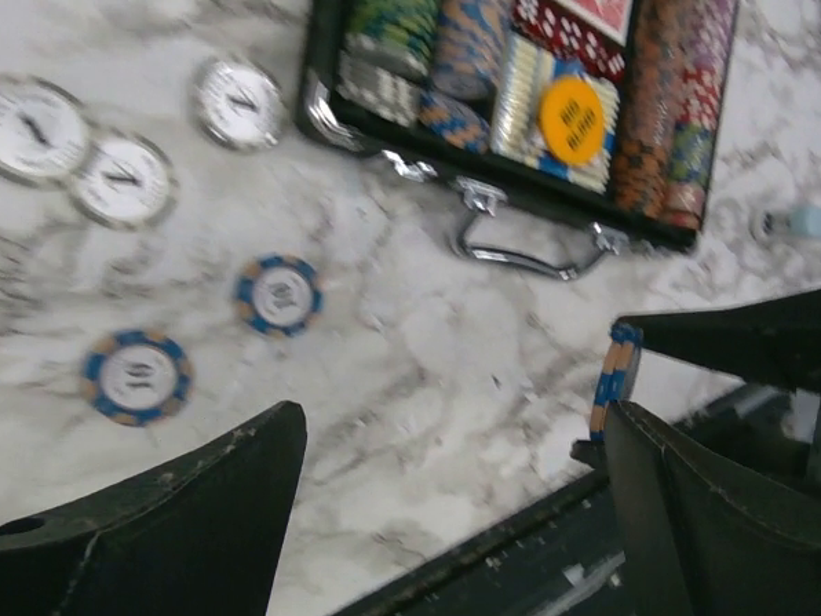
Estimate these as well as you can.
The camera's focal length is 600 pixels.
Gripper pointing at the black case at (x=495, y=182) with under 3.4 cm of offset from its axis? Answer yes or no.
no

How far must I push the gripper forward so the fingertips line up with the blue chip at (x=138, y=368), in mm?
71 mm

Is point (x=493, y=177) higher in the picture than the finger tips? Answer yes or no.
yes

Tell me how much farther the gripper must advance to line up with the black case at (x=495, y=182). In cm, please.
18.5 cm

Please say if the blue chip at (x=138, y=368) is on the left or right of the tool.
left

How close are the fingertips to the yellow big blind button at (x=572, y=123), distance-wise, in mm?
243 mm

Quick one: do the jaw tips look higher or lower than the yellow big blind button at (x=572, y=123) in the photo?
lower

